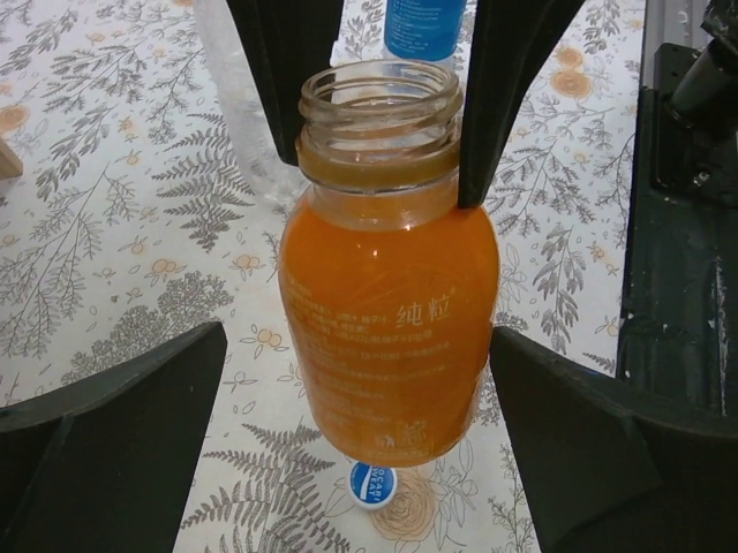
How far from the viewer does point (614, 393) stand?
0.290 ft

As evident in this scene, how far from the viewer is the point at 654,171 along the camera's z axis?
38.2 cm

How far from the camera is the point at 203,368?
0.13 metres

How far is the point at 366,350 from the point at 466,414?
0.05m

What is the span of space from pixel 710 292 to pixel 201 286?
1.232 feet

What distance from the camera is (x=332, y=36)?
0.374ft

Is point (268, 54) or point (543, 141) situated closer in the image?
point (268, 54)

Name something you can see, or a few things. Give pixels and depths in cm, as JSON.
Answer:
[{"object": "white-and-blue cap", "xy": [373, 484], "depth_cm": 25.1}]

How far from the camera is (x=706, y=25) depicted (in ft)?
1.16

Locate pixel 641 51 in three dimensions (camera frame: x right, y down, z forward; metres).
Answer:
(0.292, -0.237, 0.462)

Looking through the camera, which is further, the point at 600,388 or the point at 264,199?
the point at 264,199

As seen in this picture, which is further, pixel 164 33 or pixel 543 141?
pixel 164 33

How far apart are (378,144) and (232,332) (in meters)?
0.24

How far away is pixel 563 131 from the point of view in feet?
1.32

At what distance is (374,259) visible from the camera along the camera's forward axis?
0.10 m

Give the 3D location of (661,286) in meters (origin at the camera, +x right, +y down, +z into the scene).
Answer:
(0.227, 0.004, 0.337)

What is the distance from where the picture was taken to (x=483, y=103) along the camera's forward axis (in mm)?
84

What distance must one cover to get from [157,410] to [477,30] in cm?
10.0
